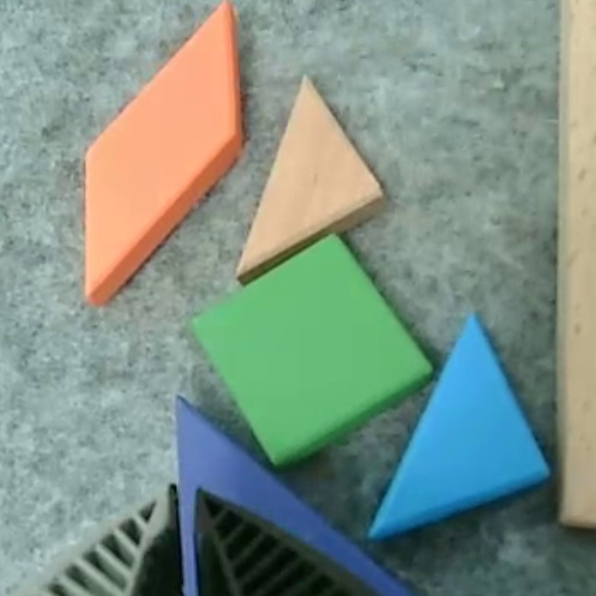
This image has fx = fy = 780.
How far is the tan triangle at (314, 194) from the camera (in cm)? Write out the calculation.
Real size ≈ 2.4 cm
Edge pixels: (267, 178), (372, 214)
Apparent size = sqrt((372 - 267)^2 + (214 - 178)^2) = 111 px
Distance = focal length * real size / apparent size = 780 * 2.4 / 111 = 16.9 cm
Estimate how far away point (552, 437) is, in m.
0.157
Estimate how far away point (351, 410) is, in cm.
14.6
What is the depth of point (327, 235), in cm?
16.1
